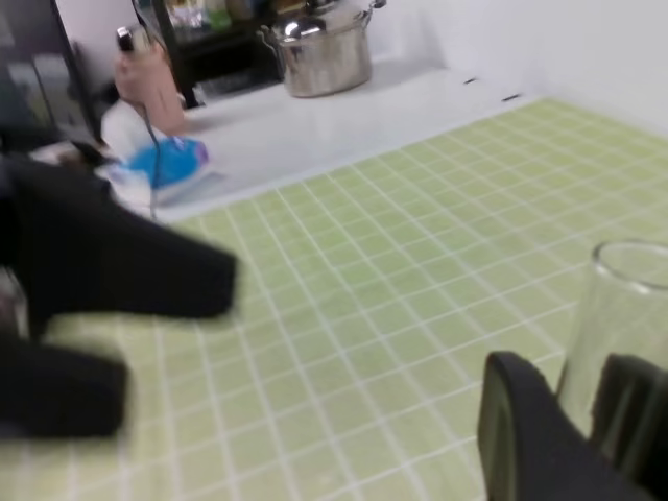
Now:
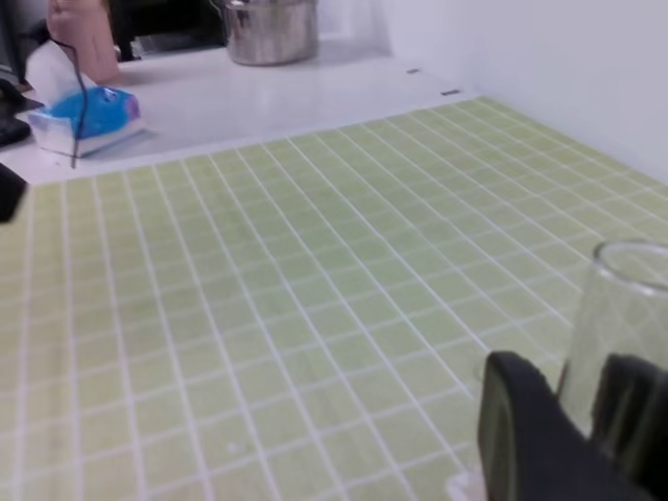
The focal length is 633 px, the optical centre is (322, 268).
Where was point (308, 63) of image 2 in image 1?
[363, 87]
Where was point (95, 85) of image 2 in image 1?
[165, 136]
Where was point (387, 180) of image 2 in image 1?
[454, 195]
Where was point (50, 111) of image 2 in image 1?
[127, 166]
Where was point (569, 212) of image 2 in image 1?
[649, 209]
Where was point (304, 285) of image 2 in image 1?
[380, 310]
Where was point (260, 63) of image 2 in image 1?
[317, 94]
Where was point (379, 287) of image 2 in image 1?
[456, 306]
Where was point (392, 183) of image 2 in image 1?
[460, 198]
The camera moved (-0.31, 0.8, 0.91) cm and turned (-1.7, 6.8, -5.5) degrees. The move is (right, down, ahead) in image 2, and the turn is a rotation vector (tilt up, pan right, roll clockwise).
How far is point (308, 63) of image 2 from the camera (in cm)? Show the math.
Match in image 1: (363, 87)
Lens distortion: small
Corrected for the turn = (363, 87) rotated by (1.7, -6.8, 5.5) degrees = (306, 68)
Parallax in y = 68 - 63 = 5 px, too small to triangulate
Depth by eye ≈ 127.1 cm
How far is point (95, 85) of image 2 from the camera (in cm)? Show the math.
Match in image 1: (165, 136)
Lens distortion: small
Corrected for the turn = (165, 136) rotated by (1.7, -6.8, 5.5) degrees = (96, 92)
Parallax in y = 92 - 85 = 7 px, too small to triangulate
Depth by eye ≈ 99.3 cm
